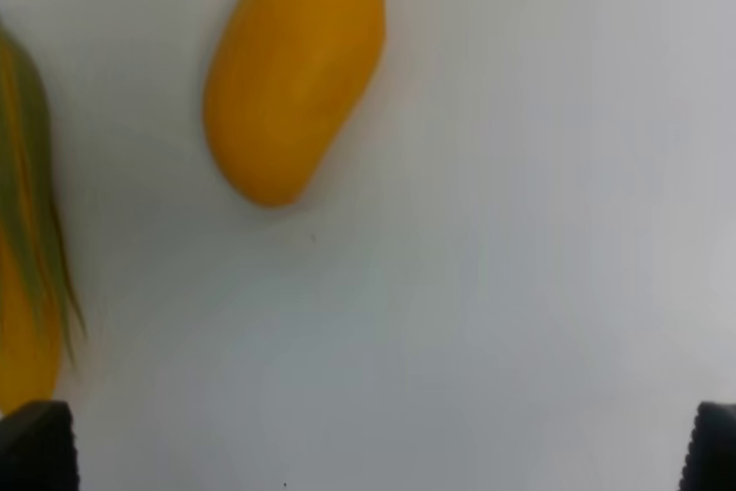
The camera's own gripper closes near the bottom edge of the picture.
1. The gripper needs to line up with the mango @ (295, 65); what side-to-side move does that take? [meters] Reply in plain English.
The horizontal offset in the image from the tool tip to the mango @ (295, 65) is 0.030 meters to the left.
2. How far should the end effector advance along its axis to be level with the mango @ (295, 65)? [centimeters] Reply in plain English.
For the fingertips to be even with the mango @ (295, 65), the arm must advance 23.4 centimeters.
